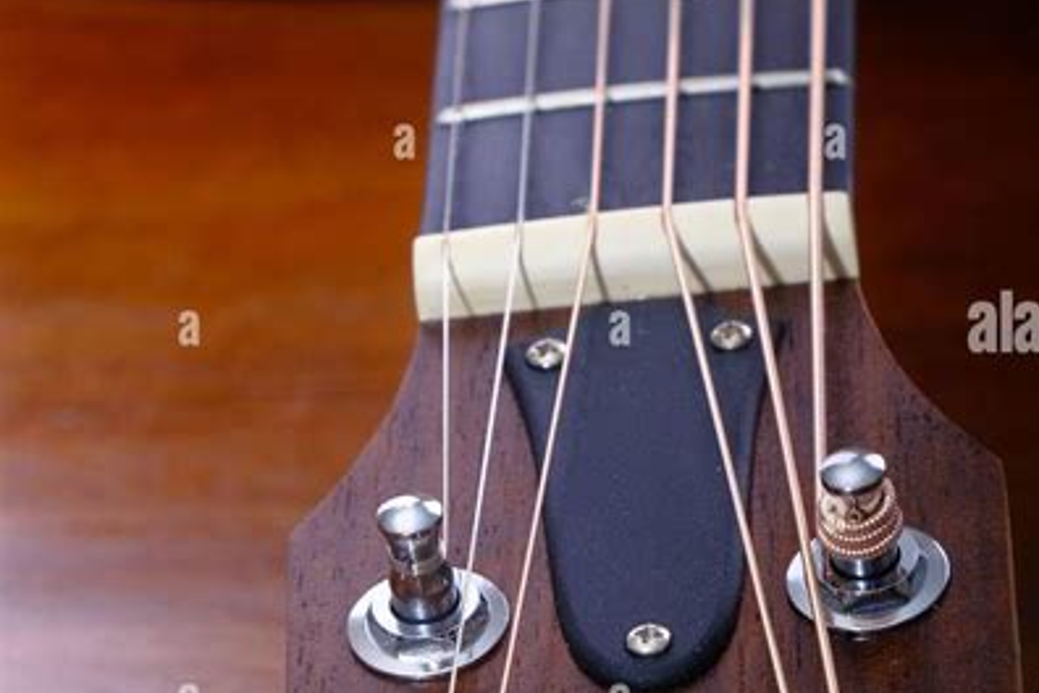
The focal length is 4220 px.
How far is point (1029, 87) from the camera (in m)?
0.568
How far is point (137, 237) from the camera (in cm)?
55.5
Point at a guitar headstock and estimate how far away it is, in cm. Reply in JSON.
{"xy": [678, 620], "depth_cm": 41.0}
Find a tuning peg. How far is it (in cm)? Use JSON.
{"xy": [867, 549], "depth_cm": 40.7}
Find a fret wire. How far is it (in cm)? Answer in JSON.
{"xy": [631, 93], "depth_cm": 48.9}
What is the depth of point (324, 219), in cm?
55.2
